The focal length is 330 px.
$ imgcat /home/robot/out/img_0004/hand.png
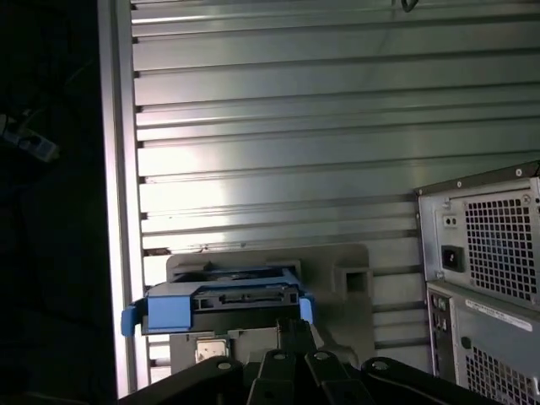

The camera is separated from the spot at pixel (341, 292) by 32.5 centimetres.
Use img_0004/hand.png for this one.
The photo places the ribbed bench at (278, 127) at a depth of 37.2 centimetres.
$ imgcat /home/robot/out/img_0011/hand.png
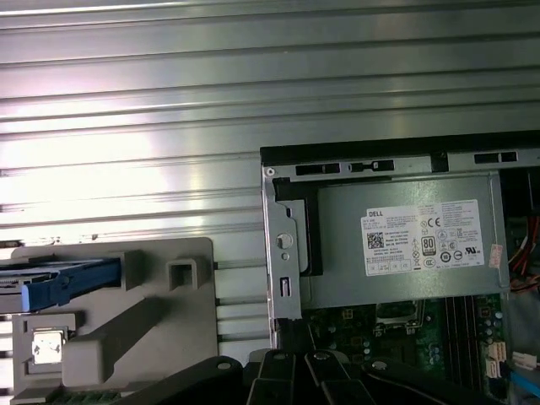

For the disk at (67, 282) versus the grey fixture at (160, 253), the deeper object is the grey fixture.
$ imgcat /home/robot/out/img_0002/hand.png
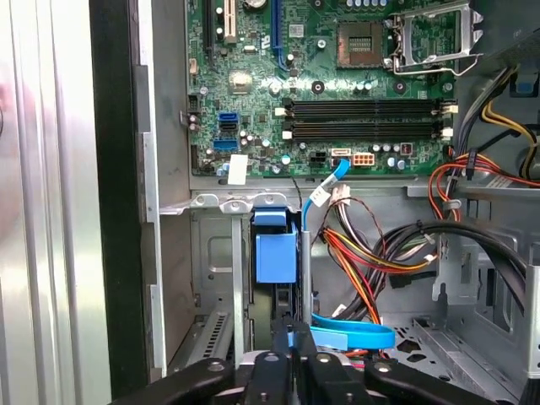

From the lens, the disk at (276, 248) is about 17.7 centimetres away.
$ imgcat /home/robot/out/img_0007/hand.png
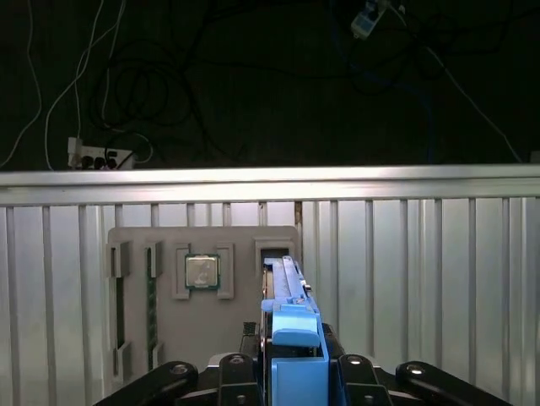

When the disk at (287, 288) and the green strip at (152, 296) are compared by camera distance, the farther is the green strip.
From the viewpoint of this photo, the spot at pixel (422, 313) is 38.1 centimetres away.
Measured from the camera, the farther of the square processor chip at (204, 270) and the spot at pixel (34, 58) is the spot at pixel (34, 58).
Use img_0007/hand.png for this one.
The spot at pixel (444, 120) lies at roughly 121.1 centimetres from the camera.
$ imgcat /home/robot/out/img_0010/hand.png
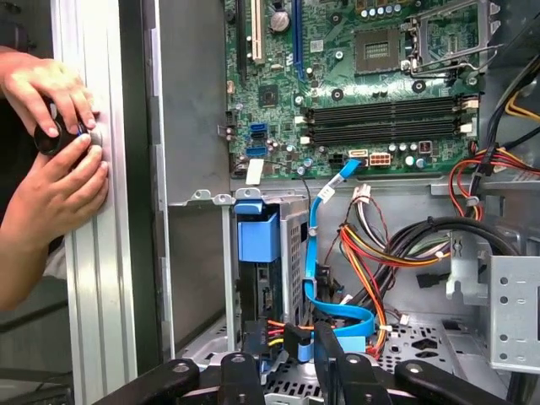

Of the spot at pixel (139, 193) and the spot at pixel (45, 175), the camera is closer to the spot at pixel (139, 193).
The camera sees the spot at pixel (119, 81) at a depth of 43.2 centimetres.
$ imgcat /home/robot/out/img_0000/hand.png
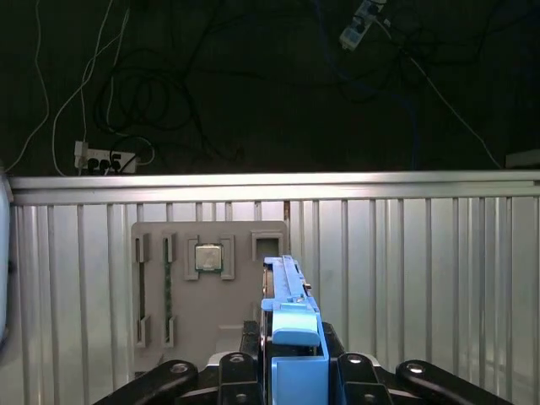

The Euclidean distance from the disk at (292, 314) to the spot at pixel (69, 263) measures 42.2 centimetres.
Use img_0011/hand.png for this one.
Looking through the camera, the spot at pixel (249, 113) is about 37.5 centimetres away.
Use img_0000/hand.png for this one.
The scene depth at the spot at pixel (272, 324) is 14.1 centimetres.
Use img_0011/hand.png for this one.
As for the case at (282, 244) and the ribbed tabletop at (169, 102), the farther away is the ribbed tabletop.
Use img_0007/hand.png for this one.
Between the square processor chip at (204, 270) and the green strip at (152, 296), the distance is 6.1 centimetres.
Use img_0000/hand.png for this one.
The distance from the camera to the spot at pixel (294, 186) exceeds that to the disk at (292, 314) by 32.6 centimetres.
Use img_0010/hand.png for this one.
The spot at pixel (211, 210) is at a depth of 34.0 centimetres.
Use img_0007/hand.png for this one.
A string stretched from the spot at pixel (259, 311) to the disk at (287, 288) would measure 20.0 centimetres.
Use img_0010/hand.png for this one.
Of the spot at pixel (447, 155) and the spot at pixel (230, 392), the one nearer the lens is the spot at pixel (230, 392).
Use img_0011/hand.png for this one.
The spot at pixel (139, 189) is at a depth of 36.9 centimetres.
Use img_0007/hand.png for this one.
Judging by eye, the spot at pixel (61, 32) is 119.6 centimetres from the camera.
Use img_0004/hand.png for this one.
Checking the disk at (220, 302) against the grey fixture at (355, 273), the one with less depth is the disk.
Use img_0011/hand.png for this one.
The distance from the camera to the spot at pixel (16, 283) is 21.1 centimetres.
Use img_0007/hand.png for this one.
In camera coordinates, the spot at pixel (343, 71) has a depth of 119.6 centimetres.
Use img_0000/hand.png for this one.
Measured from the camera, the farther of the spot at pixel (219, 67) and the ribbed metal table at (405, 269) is the spot at pixel (219, 67).
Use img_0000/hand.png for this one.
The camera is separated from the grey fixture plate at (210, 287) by 44.9 centimetres.
